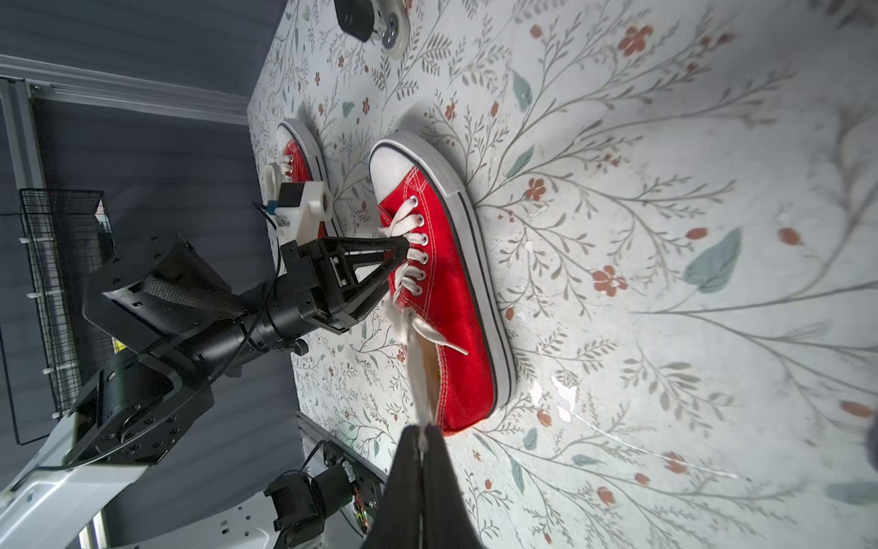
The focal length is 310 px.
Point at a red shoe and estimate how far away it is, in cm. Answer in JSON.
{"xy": [443, 311], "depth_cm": 25.5}
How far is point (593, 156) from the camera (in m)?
0.191
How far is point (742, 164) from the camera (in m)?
0.144
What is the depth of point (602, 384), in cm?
20.6
